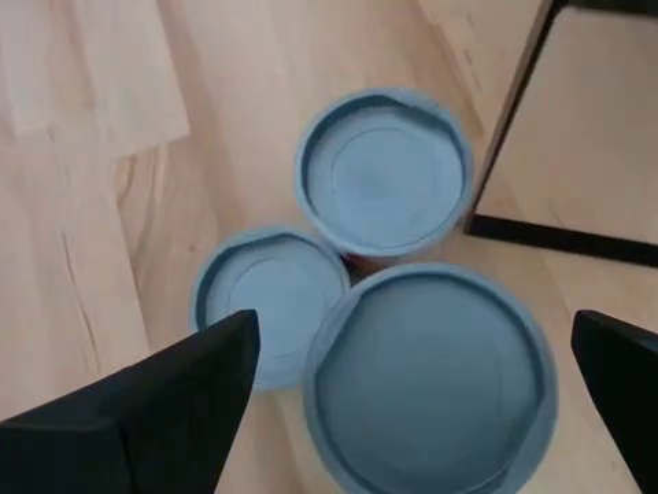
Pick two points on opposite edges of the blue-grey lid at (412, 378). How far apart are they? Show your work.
True size ≈ 6.5 cm
Opposite edges: (305, 378), (555, 378)
Apparent size = 555 − 305 = 250 px
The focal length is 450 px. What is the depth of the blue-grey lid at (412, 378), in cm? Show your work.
Depth = focal length × true size / apparent size = 450 × 6.5 / 250 = 11.7 cm
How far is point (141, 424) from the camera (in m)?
0.062
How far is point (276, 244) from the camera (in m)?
0.183
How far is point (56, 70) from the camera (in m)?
0.245
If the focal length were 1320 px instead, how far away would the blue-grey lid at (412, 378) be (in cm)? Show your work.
Depth = focal length × true size / apparent size = 1320 × 6.5 / 250 = 34.3 cm
